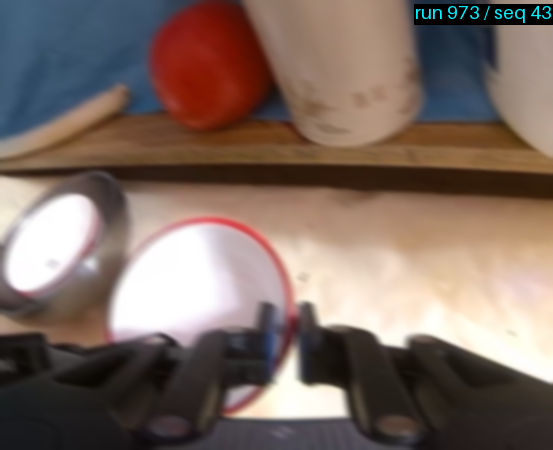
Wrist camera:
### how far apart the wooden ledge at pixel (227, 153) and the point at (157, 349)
12.9 centimeters

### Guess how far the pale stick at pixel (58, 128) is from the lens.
27.8 centimeters

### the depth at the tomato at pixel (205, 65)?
17.2 centimeters

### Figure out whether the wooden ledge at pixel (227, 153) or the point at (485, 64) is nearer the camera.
the point at (485, 64)

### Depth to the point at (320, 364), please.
9.8 centimeters

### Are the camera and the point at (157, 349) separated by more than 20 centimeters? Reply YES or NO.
NO

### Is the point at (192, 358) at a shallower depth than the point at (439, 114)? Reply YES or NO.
YES

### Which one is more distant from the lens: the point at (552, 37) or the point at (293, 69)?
the point at (293, 69)

